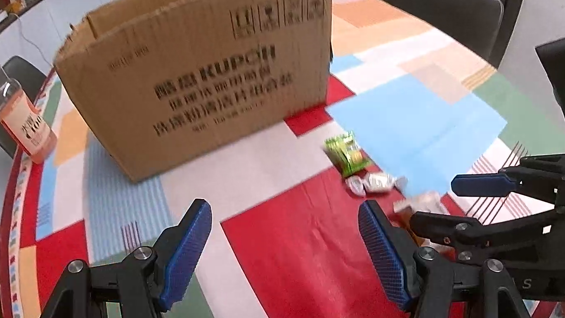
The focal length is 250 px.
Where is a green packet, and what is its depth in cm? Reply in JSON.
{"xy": [346, 153], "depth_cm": 22.3}
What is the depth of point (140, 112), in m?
0.178
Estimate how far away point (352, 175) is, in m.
0.224
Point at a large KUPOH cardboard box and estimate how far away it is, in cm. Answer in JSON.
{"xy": [178, 68], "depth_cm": 17.1}
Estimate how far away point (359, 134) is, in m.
0.256
